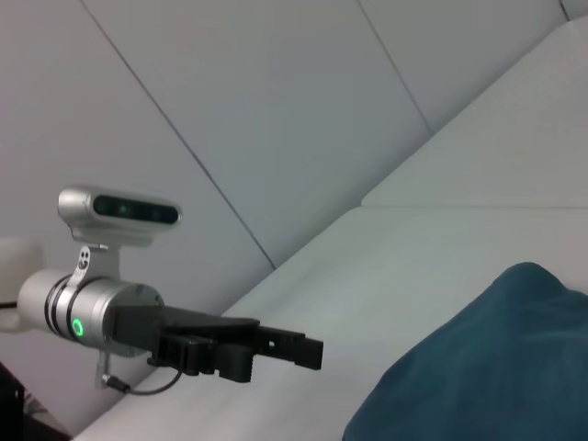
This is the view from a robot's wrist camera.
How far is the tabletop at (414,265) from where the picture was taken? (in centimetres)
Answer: 63
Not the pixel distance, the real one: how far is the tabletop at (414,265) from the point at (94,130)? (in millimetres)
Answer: 483
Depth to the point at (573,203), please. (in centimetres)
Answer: 55
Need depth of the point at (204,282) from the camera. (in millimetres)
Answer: 872
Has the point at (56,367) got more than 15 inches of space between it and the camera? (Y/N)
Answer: Y.
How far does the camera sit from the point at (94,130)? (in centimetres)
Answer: 79
